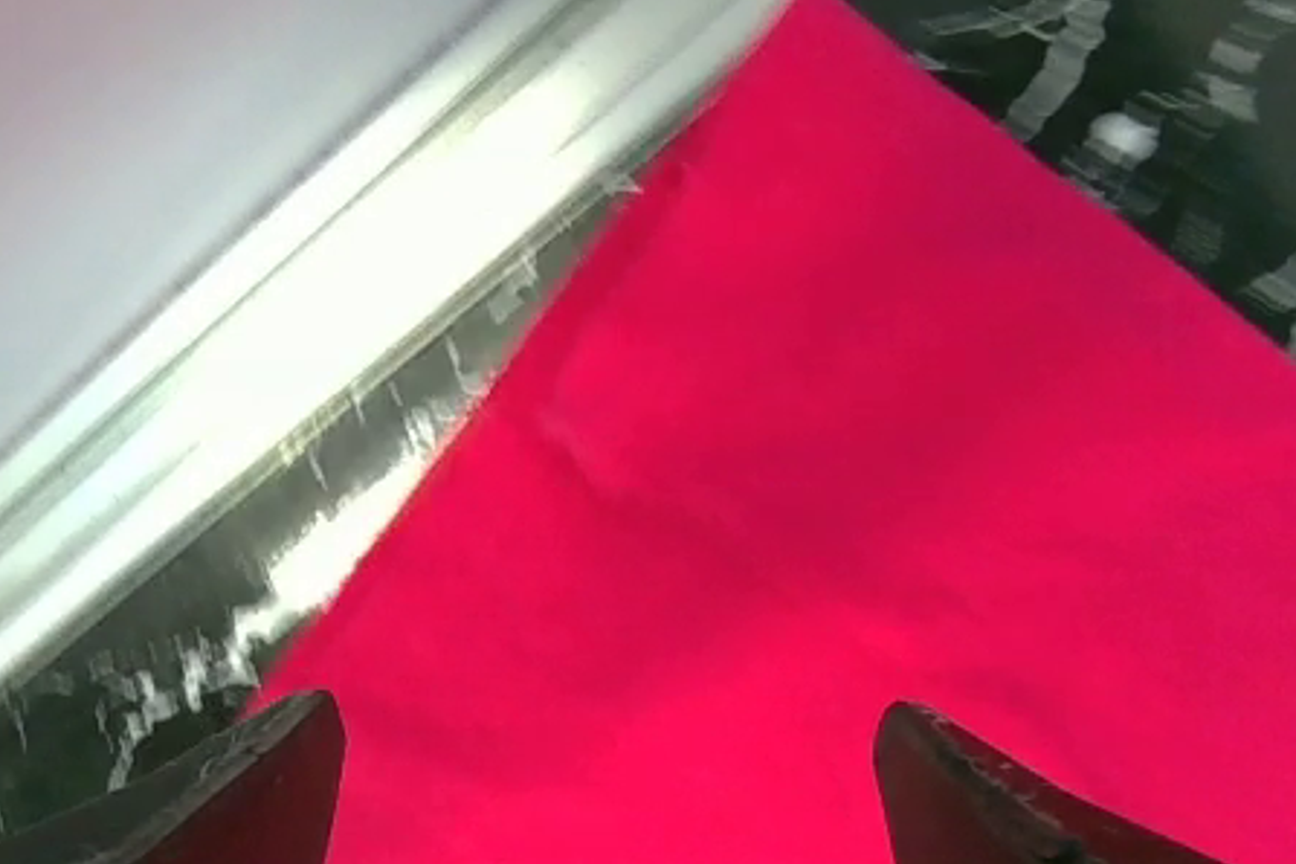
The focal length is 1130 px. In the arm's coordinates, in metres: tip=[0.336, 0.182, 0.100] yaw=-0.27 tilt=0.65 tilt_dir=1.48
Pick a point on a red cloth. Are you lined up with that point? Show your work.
Red cloth: at (865, 427)
Where the gripper would land if lowered straight down: (672, 584)
Offset right in the image ≈ 0.038 m
Offset up in the image ≈ 0.033 m
Image right, in the arm's axes = (cos(yaw), sin(yaw)) = (cos(-0.27), sin(-0.27)) = (0.964, -0.267)
Image up, in the arm's axes = (-sin(yaw), cos(yaw)) = (0.267, 0.964)
Move = offset right * image right + offset up * image up = 0.038 * (0.964, -0.267) + 0.033 * (0.267, 0.964) = (0.045, 0.022) m
Target = tip + move = (0.336, 0.182) + (0.045, 0.022) = (0.381, 0.204) m
Distance to move = sqrt(0.045^2 + 0.022^2) = 0.050 m
Lined up (within 0.02 m)? 0.050 >= 0.02, so no
